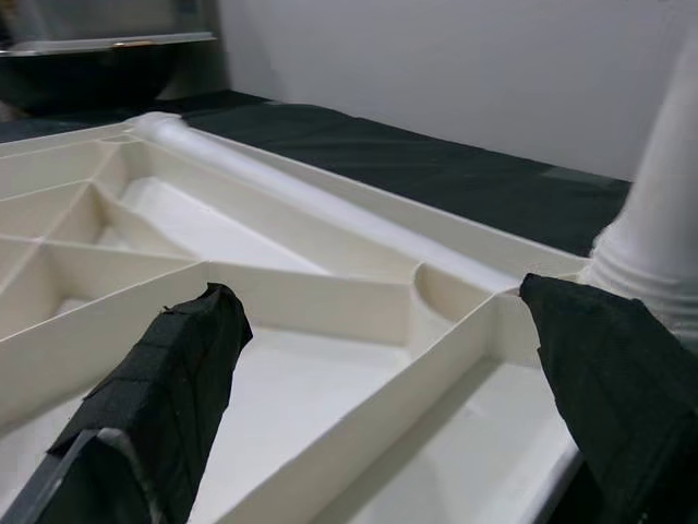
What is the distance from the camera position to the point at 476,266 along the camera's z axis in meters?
0.231

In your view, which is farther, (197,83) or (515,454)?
(197,83)

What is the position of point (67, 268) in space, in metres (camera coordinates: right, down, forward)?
(-0.160, 0.000, 0.244)

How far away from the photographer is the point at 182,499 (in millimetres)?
70

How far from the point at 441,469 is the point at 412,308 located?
0.078m

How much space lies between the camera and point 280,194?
0.308 m

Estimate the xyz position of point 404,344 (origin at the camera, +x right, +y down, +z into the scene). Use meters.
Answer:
(0.022, 0.037, 0.219)

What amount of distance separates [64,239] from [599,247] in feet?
0.994

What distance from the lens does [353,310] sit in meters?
0.218

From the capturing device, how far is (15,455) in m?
0.163

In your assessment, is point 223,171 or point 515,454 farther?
point 223,171

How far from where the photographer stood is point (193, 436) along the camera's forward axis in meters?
0.073

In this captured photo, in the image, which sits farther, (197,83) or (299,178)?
(197,83)

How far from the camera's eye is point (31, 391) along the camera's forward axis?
17.8 cm

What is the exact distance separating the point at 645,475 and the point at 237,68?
2.959ft

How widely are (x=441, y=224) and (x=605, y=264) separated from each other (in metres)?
0.088

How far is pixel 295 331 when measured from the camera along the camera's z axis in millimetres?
221

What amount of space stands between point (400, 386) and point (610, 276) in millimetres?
110

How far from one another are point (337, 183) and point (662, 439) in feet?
0.856

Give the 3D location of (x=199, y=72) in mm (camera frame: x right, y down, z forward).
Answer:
(-304, -373, 849)

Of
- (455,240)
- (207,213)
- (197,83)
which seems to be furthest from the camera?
(197,83)

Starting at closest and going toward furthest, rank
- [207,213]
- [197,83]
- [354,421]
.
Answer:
[354,421] → [207,213] → [197,83]

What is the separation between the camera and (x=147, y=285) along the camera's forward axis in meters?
0.206
